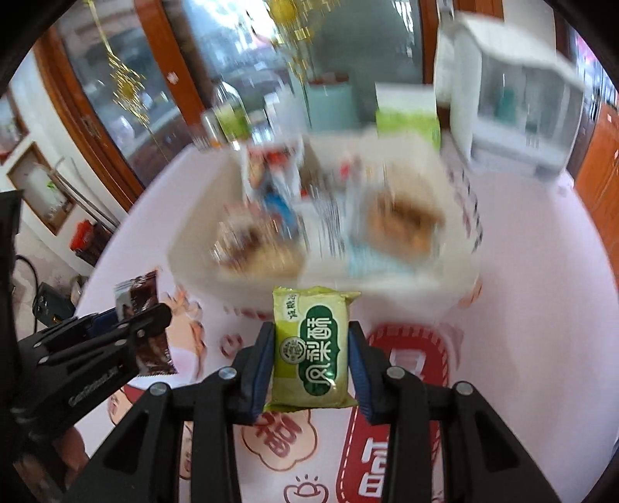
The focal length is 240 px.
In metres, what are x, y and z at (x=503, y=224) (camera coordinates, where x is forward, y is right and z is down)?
(0.268, 0.296, -0.064)

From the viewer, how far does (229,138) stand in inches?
20.33

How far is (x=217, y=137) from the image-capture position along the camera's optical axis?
0.521 metres

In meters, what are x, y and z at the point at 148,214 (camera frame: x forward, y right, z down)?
(0.463, -0.389, -0.124)

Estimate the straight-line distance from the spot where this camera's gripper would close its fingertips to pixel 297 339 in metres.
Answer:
0.019

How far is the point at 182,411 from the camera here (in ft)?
0.204

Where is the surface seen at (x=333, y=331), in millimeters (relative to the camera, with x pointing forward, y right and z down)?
(112, 11, 32)

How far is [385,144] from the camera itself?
0.295 m

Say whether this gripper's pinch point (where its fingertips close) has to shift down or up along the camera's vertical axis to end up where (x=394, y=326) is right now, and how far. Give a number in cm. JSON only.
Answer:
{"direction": "down", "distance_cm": 2.7}

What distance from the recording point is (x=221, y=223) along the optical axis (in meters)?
0.325

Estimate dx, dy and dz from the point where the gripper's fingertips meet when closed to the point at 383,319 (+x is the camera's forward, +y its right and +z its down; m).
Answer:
(0.103, 0.075, 0.019)

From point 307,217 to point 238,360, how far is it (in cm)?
23.2

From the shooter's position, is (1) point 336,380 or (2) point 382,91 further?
(2) point 382,91

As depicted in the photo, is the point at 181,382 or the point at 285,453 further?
the point at 181,382

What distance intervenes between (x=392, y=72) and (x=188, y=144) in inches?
61.25

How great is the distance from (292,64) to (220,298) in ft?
1.763

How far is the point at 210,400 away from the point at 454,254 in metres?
0.229

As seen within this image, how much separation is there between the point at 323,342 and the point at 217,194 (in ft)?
0.935

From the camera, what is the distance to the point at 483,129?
0.835 ft

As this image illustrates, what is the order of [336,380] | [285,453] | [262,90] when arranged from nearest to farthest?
[336,380] < [285,453] < [262,90]

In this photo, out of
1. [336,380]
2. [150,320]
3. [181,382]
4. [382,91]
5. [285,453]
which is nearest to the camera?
[336,380]

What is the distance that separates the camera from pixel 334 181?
302 millimetres

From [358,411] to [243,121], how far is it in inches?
24.07

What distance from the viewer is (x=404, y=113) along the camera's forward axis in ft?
1.180

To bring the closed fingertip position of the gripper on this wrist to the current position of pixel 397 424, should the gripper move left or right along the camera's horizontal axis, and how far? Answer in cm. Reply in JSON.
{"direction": "right", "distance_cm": 2.4}

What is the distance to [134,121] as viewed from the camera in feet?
3.122

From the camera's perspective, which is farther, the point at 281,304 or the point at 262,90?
the point at 262,90
